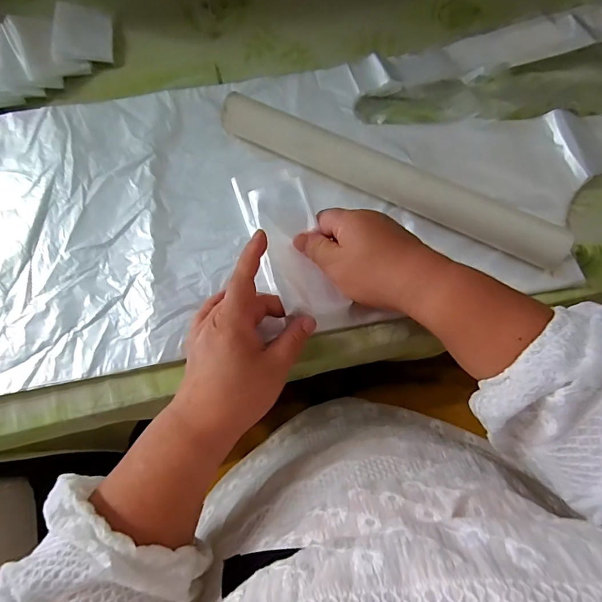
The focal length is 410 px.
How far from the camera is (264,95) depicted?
1.491 feet

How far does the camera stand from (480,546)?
0.643 ft

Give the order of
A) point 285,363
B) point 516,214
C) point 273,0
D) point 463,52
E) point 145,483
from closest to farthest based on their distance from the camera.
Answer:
1. point 145,483
2. point 285,363
3. point 516,214
4. point 463,52
5. point 273,0

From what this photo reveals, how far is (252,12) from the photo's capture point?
0.510m

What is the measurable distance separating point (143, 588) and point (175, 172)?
0.363 metres

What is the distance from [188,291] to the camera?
15.39 inches

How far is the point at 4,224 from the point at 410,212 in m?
0.410

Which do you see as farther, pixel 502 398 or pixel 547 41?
pixel 547 41

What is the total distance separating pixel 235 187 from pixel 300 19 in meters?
0.261

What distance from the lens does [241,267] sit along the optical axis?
32.0 centimetres

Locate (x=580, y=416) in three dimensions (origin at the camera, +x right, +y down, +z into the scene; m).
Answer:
(0.172, 0.071, 0.249)

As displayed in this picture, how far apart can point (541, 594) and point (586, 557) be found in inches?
1.31

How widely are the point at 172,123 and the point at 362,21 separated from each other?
27.2 cm

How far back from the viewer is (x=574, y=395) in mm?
244

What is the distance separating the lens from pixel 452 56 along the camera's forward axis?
46.5 cm

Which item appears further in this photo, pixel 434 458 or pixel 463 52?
pixel 463 52

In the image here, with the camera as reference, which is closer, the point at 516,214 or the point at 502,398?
the point at 502,398

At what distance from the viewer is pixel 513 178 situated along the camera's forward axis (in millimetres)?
416

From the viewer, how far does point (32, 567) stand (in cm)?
23.4

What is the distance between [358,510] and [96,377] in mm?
253

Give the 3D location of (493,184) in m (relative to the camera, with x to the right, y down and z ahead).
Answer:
(0.199, -0.120, 0.418)

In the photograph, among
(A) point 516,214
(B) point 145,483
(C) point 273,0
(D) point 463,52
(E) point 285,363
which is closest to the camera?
(B) point 145,483

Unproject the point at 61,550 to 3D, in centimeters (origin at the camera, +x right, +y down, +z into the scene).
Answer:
(-14.3, 14.9, 24.2)
